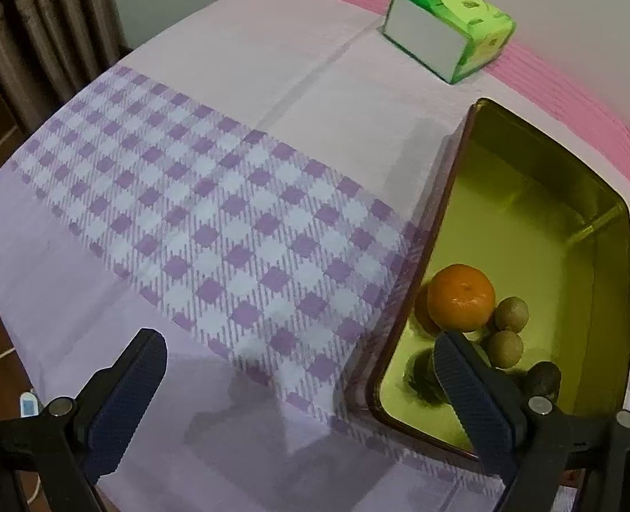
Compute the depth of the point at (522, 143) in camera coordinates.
Looks like 239 mm.
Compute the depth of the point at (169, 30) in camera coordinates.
Looks like 279 mm.
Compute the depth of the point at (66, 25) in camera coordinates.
Looks like 620 mm.
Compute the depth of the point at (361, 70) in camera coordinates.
Looks like 283 mm.
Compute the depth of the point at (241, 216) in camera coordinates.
Looks like 210 mm.
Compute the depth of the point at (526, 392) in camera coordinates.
Looks like 167 mm.
